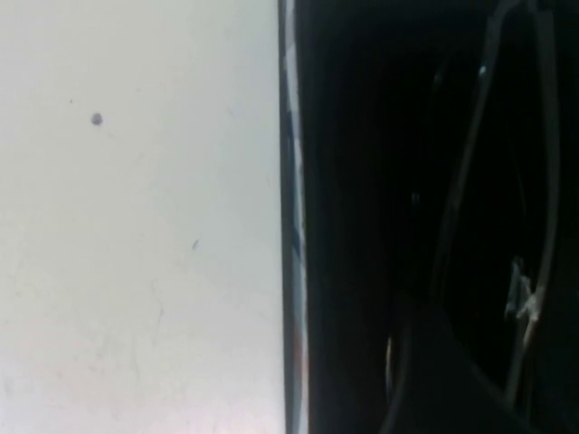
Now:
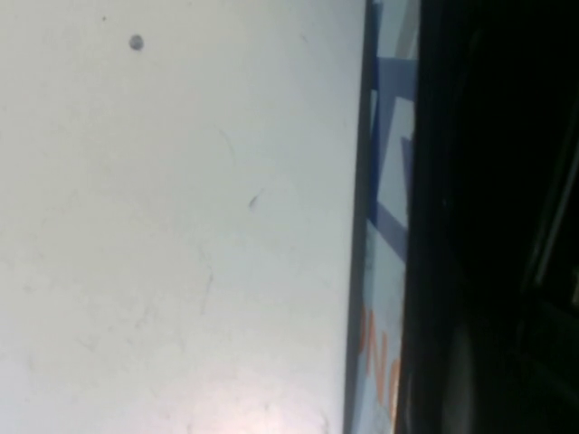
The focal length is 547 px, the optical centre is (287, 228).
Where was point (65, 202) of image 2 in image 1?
[38, 248]
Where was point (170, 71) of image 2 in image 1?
[124, 141]
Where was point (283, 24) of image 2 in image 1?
[214, 102]
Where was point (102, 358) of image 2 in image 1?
[68, 383]
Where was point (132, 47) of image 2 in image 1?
[93, 123]
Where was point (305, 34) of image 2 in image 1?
[232, 110]
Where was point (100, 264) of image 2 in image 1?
[67, 300]
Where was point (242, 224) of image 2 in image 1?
[187, 264]
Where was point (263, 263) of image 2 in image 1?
[206, 297]
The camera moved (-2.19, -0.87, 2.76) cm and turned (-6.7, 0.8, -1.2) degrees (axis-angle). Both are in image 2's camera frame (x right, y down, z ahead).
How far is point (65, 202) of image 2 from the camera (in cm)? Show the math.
In image 1: (38, 248)
Lens distortion: small
Corrected for the turn = (38, 248) rotated by (6.7, -0.8, 1.2) degrees = (28, 178)
Parallax in x = 28 - 65 = -37 px
Pixels from centre = 28 - 287 = -259 px
Depth = (focal length · move right - pixels from centre · move ahead) / parallax = (547 · (-2.19) - (-259) · 2.76) / (-37) = (-1197.93 - (-714.84)) / (-37) = -483.09 / (-37) = 13.1 cm
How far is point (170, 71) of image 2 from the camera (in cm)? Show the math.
In image 1: (124, 141)
Lens distortion: small
Corrected for the turn = (124, 141) rotated by (6.7, -0.8, 1.2) degrees = (114, 70)
Parallax in x = 114 - 170 = -56 px
Pixels from centre = 114 - 287 = -173 px
Depth = (focal length · move right - pixels from centre · move ahead) / parallax = (547 · (-2.19) - (-173) · 2.76) / (-56) = (-1197.93 - (-477.48)) / (-56) = -720.45 / (-56) = 12.9 cm
